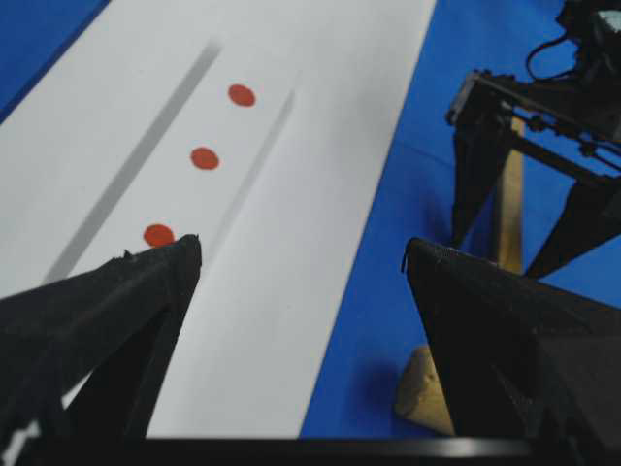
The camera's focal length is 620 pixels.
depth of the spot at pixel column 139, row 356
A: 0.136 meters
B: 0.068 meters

A

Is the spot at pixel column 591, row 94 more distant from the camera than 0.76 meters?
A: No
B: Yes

A

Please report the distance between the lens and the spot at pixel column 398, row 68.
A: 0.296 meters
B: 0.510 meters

B

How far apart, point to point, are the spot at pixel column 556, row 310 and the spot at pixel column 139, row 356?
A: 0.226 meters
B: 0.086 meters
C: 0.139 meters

B

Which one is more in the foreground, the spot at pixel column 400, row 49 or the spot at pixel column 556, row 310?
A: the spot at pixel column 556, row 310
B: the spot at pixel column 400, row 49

A

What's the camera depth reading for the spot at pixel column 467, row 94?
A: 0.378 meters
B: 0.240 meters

A

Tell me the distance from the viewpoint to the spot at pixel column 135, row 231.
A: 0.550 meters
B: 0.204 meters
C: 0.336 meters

C

